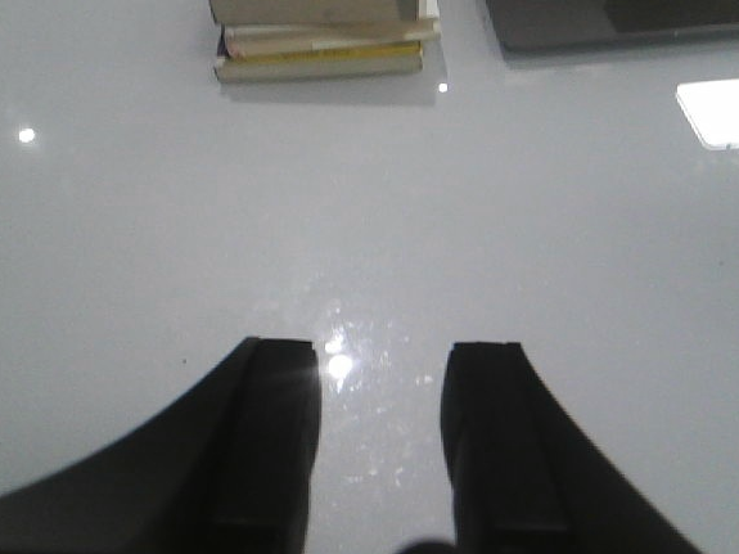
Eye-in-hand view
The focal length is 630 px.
### Guess how far point x=219, y=345 is from the lens.
The depth is 335 millimetres.

### Find the distance between point x=207, y=30 and the camera.
It's 518 millimetres away.

### Looking at this photo, would you say point x=148, y=545 is nearer to the camera than point x=117, y=395?
yes

### Who's farther from the camera here, point x=257, y=214 or point x=509, y=49?
Point x=509, y=49 lies farther out.

### How far do you reckon point x=257, y=214 is from point x=219, y=345?
roughly 93 millimetres

### Tell me how far into the scene point x=345, y=336 sits, measured from the camera.
It's about 333 millimetres away.

### Estimate, in the real 3D scene, the distance from point x=117, y=395 to point x=509, y=49.
approx 355 millimetres

### Estimate the distance that separates point x=148, y=545 and point x=207, y=30.
roughly 522 millimetres

